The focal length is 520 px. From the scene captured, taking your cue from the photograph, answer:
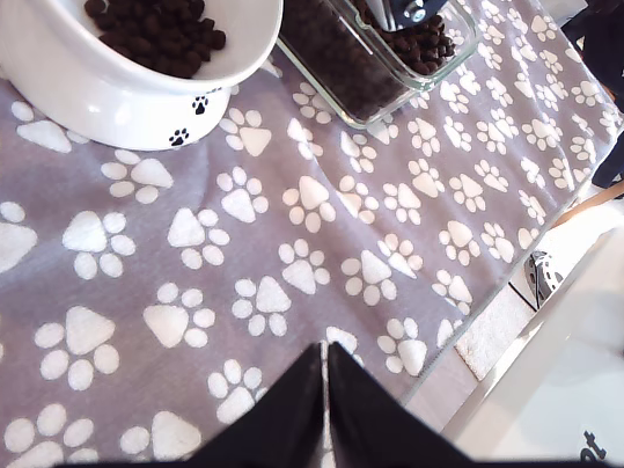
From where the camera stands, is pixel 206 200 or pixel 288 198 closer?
pixel 206 200

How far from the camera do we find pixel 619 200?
2366mm

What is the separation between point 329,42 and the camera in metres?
0.326

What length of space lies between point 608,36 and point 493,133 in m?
1.474

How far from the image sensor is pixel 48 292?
0.692ft

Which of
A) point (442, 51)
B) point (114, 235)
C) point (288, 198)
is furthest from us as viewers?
point (442, 51)

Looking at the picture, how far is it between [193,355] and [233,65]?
13.8cm

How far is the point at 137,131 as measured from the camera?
0.248 meters

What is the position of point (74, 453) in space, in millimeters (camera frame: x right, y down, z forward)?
(-88, 81, 192)

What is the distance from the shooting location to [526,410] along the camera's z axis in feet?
1.041

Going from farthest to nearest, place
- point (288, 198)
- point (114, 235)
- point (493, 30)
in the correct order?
point (493, 30)
point (288, 198)
point (114, 235)

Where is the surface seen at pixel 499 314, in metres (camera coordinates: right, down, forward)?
(0.555, 0.238, 1.555)

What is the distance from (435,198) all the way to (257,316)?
0.177 meters

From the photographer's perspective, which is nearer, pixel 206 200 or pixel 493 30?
pixel 206 200

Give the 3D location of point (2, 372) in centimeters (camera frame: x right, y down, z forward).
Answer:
(-11.3, 5.1, 19.1)

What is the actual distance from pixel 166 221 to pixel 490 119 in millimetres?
324

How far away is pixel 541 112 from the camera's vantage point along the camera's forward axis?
1.703 ft

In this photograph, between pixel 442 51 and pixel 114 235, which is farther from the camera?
pixel 442 51

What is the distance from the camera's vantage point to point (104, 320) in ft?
0.715

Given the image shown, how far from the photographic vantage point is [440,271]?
0.342 metres

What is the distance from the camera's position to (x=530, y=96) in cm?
52.4

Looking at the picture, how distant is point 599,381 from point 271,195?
0.865 feet

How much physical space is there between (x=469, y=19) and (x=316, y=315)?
259 millimetres
